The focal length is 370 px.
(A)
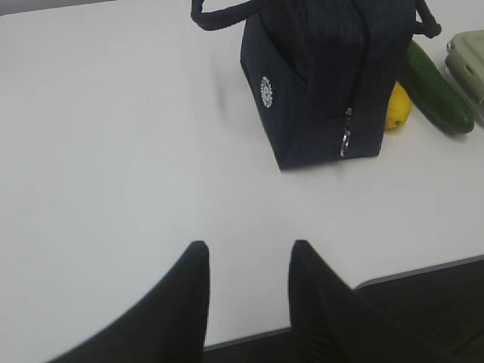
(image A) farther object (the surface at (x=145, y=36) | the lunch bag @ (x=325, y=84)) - The surface at (x=145, y=36)
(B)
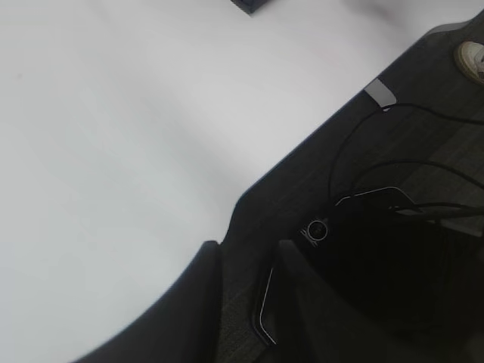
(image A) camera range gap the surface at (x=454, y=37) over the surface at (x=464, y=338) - 15.9 cm
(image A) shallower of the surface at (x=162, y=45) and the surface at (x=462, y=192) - The surface at (x=462, y=192)
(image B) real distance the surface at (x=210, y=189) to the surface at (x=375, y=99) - 96.9 cm
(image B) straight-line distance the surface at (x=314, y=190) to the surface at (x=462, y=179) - 46.4 cm
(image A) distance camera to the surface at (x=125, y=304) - 35.6 cm
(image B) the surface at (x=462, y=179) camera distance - 117.2 cm
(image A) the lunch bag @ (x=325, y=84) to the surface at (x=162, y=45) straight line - 34.5 cm
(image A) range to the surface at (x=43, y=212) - 41.8 cm
